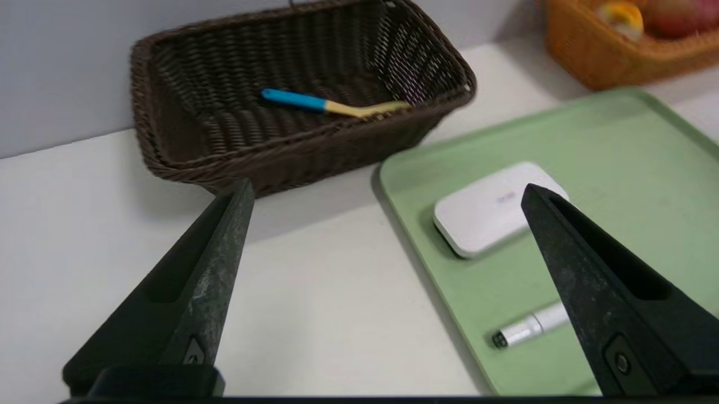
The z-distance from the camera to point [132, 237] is 35.1 cm.
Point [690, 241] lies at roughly 34.5 cm from the camera.
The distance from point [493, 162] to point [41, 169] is 50.5 cm.
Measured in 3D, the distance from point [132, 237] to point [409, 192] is 27.9 cm.
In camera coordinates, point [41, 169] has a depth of 40.1 cm.
